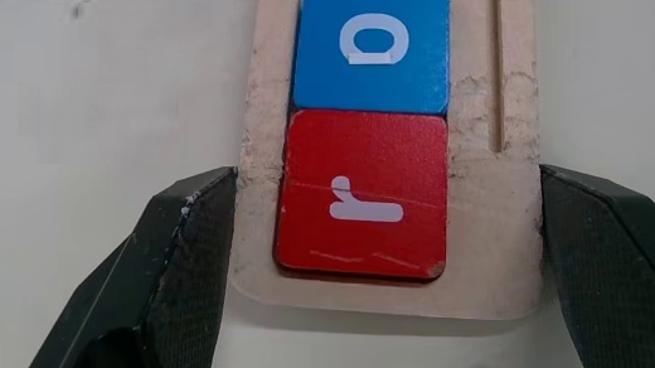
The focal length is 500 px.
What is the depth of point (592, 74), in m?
0.096
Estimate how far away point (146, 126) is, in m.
0.104
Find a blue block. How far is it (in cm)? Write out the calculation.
Location: (374, 33)
Endpoints: (299, 39), (448, 47)
Size in pixels = sqrt((448 - 299)**2 + (47 - 39)**2) = 149 px
True size ~ 3.0 cm
Depth = focal length * true size / size in pixels = 500 * 3.0 / 149 = 10.1 cm
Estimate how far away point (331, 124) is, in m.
0.096
